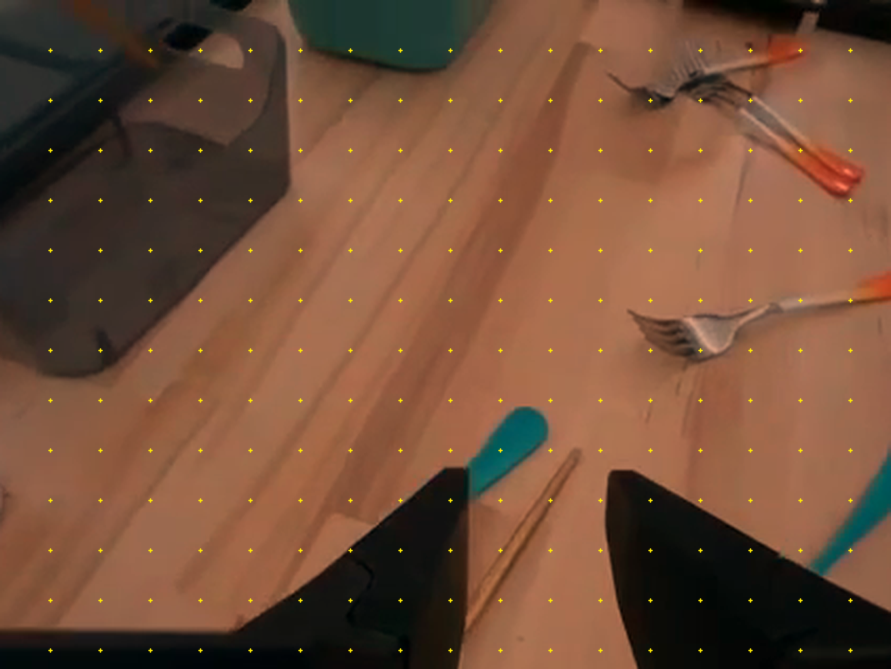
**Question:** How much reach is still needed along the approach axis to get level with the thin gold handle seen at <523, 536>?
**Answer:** Still 14.4 cm.

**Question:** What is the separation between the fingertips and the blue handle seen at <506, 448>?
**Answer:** 19.3 cm in a straight line.

